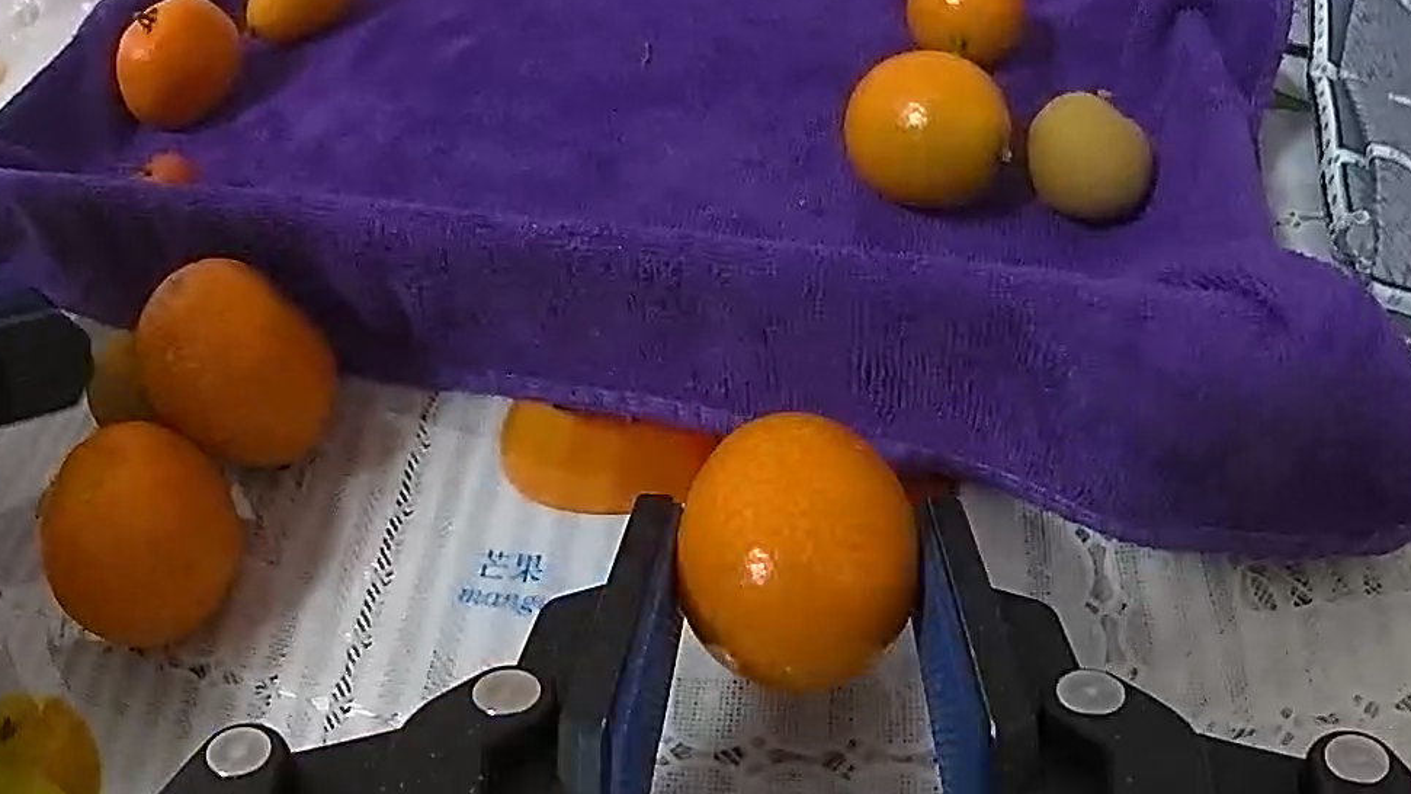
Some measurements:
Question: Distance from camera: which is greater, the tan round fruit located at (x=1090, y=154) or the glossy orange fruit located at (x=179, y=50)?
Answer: the glossy orange fruit

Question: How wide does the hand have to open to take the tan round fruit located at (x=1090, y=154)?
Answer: 2.9 cm

